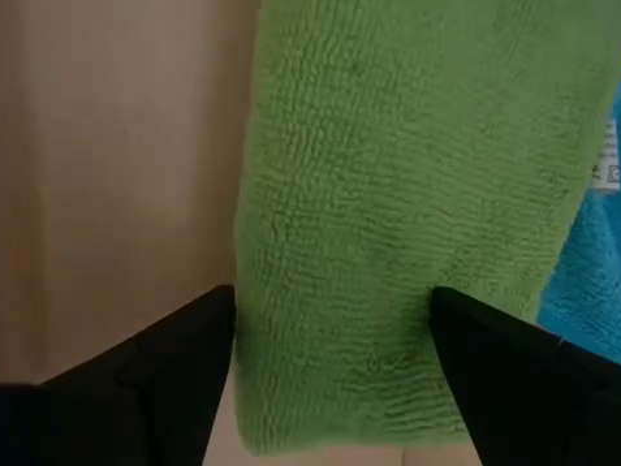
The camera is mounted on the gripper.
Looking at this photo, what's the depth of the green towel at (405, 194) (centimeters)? 9.7 cm
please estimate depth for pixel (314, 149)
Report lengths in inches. 3.5 in
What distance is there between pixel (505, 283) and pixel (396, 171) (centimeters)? 4.8 cm
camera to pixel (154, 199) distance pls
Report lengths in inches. 3.8 in
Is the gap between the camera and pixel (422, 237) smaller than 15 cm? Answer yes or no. yes
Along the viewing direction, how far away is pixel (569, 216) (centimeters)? 12.2 cm
